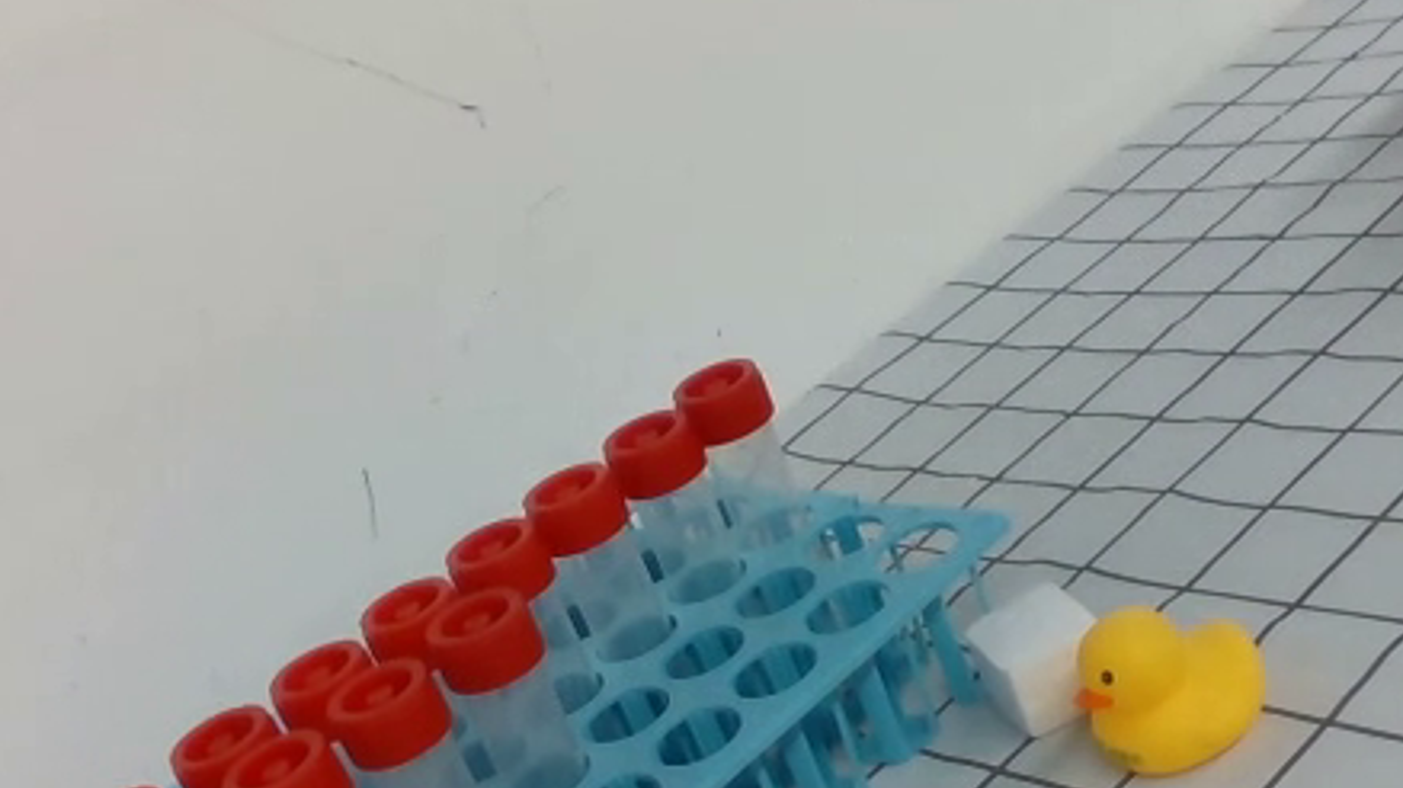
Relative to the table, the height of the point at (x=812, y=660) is 1.8in.
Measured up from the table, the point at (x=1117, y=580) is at 0.0in.
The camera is 12.2in above the table.
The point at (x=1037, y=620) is 1.1in above the table.
